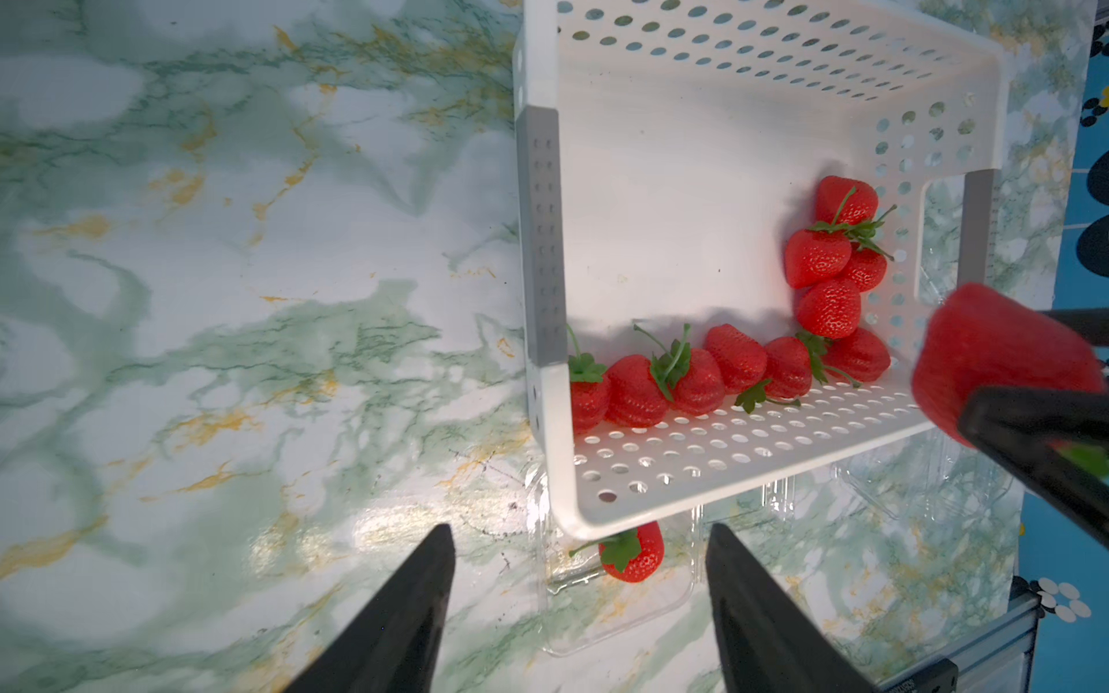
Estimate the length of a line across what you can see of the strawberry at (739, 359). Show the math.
True size: about 4.0 cm
Edge pixels: (722, 324), (752, 384)
Apparent size = sqrt((752 - 722)^2 + (384 - 324)^2) = 67 px
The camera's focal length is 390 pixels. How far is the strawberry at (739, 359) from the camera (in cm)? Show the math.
Distance from the camera = focal length * true size / apparent size = 390 * 4.0 / 67 = 23.3 cm
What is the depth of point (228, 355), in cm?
16.6
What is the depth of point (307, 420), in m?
0.18
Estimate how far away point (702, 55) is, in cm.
21.5
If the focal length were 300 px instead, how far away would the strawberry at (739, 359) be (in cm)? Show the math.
Distance from the camera = focal length * true size / apparent size = 300 * 4.0 / 67 = 17.9 cm
